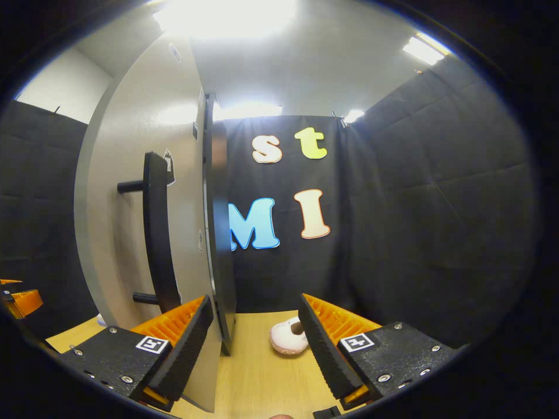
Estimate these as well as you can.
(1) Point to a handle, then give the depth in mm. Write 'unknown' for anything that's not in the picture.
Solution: (x=157, y=233), 109 mm
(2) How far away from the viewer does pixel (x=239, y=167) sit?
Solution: 996 mm.
